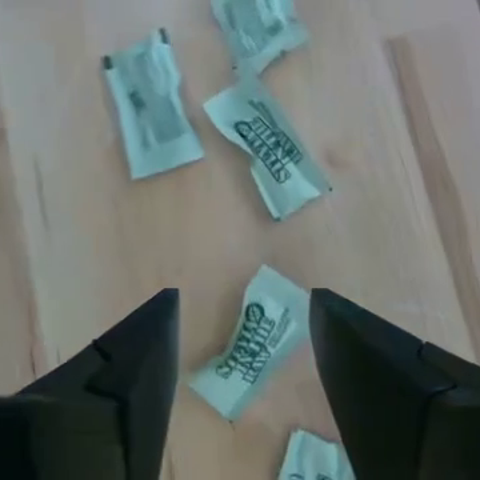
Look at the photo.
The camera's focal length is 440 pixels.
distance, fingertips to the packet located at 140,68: 5.4 in
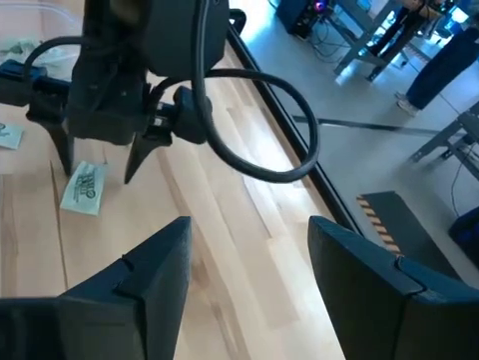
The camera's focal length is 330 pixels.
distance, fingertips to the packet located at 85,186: 10.3 in
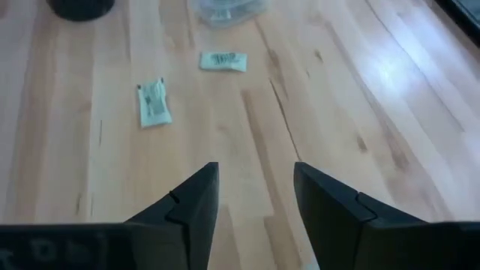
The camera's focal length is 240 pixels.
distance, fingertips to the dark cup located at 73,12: 14.6 in
